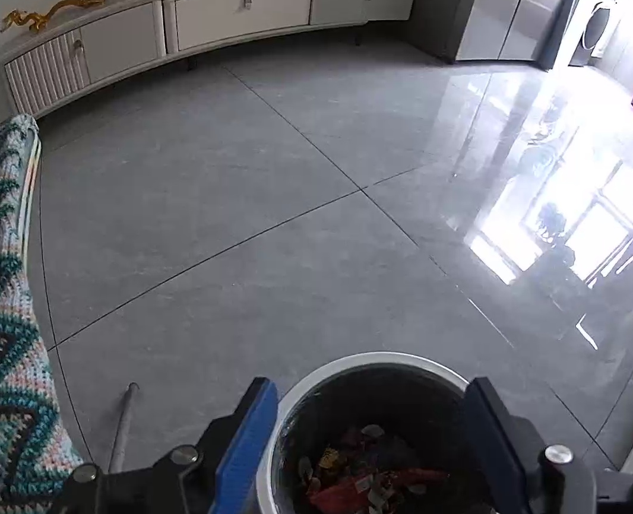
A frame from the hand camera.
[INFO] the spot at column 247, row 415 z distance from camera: 9.5cm
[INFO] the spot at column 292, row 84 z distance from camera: 125.0cm
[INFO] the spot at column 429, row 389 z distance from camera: 35.7cm
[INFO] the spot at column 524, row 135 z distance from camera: 120.3cm
